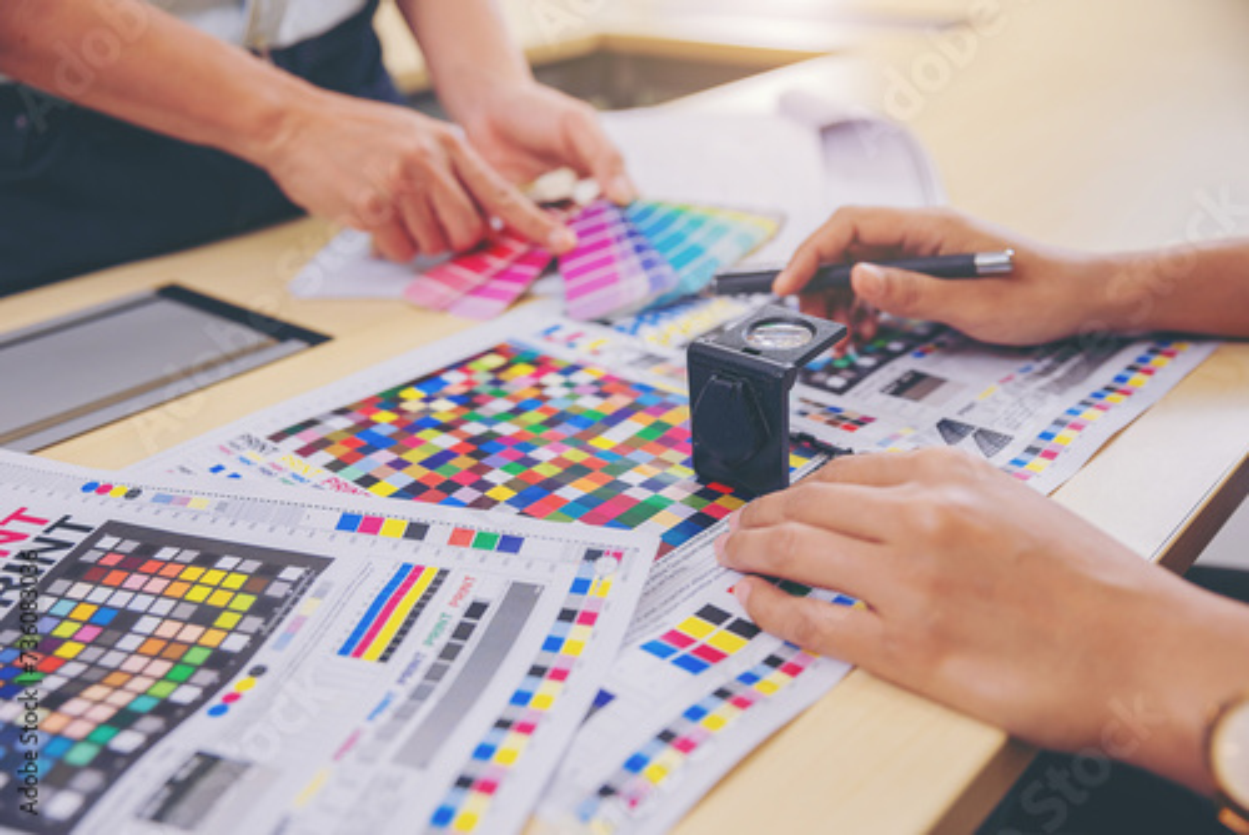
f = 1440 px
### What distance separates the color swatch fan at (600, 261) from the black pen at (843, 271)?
The distance is about 13.2 cm.

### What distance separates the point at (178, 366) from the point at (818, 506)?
The distance is about 32.3 cm.

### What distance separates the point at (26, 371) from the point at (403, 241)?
The distance is about 20.0 cm.

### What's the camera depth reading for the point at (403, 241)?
76.0 cm, roughly.

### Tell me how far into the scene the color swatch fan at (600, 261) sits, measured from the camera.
Depth: 72.5 cm.

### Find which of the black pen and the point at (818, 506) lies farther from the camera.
It's the black pen.

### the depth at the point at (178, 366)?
I'd say 66.6 cm.

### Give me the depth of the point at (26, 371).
It's about 66.4 cm away.

